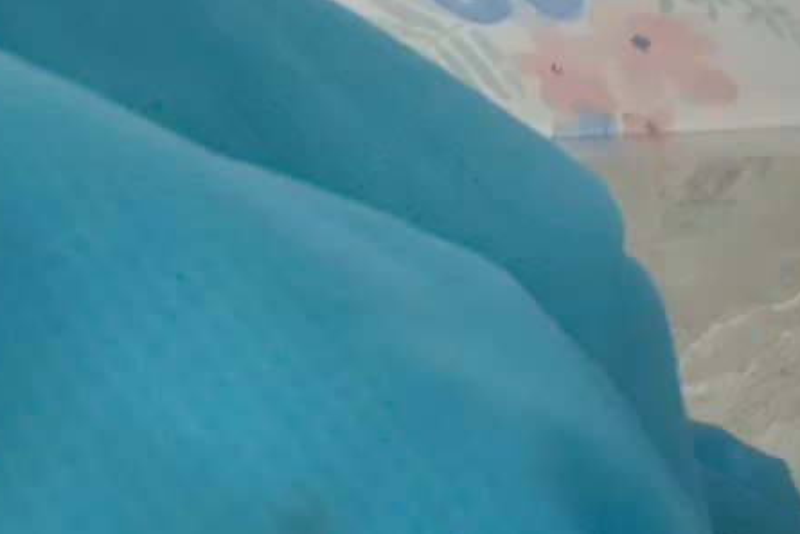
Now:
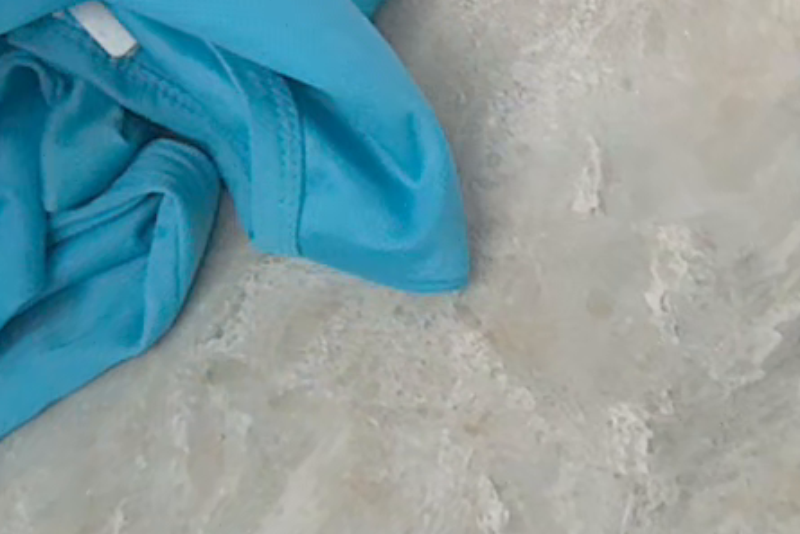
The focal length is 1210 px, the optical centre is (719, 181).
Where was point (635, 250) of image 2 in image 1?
out of view
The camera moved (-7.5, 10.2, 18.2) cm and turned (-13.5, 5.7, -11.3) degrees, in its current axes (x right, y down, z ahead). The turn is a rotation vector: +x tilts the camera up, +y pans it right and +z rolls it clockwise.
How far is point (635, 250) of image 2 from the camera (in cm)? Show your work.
In image 1: out of view, so can't triangulate
Depth ≈ 34.9 cm
